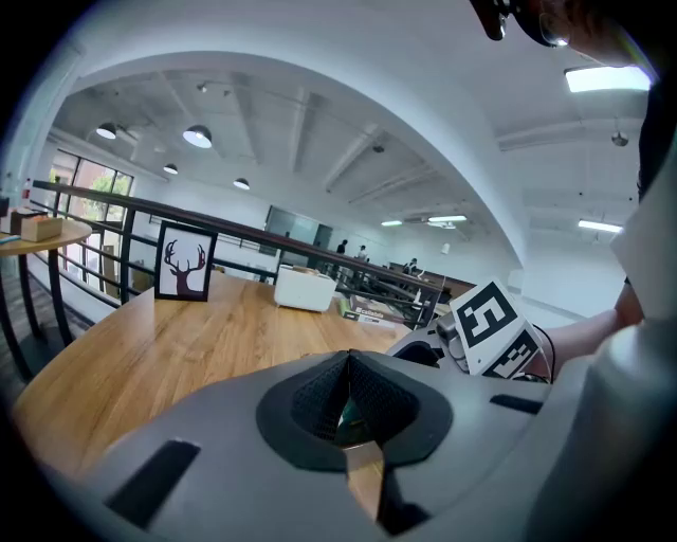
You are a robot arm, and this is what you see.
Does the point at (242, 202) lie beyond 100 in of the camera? yes
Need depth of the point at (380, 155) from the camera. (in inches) roughly 125.9 in
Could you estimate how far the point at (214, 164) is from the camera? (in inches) roughly 158.3 in
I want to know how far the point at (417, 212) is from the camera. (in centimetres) roughly 475.8 cm
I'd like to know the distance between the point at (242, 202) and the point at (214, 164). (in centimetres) roughly 179.3 cm
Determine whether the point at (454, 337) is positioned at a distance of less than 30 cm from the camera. yes
